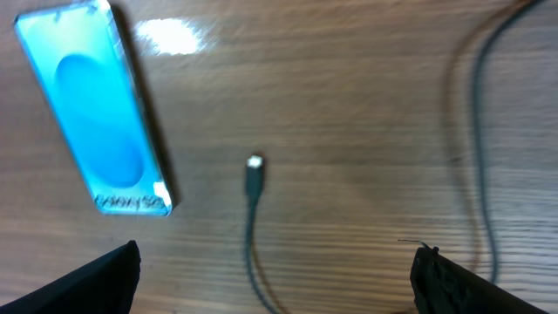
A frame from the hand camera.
What's the z-distance of the glowing phone at (96,121) from the camera? Tell me briefly.
Answer:
That's 19.1 centimeters.
The glowing phone at (96,121) and the spot at (279,265): distance? Tell me briefly.
Answer:
It's about 17.1 centimeters.
Estimate depth: the spot at (262,170). Tell me briefly.
Answer:
The spot at (262,170) sits about 19.2 centimeters away.
whats closer to the camera the spot at (208,90) or the spot at (112,169)
Tell me briefly.
Answer:
The spot at (208,90) is closer.
Tell me the distance from the viewpoint to the spot at (163,157). Tell me briefly.
Answer:
20.3 centimeters, roughly.
The spot at (34,104): how much farther than the spot at (231,37)? Tell me briefly.
Answer:
Roughly 4.4 centimeters.
